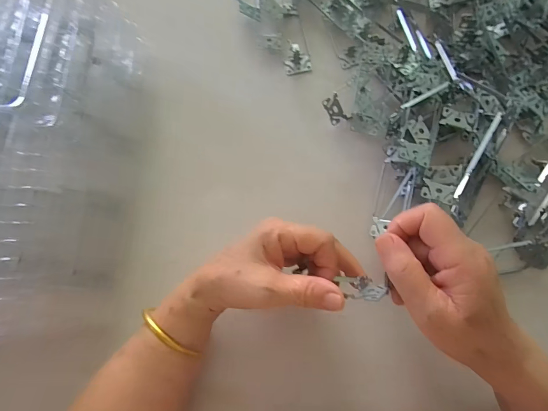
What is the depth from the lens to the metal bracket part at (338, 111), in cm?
37.0
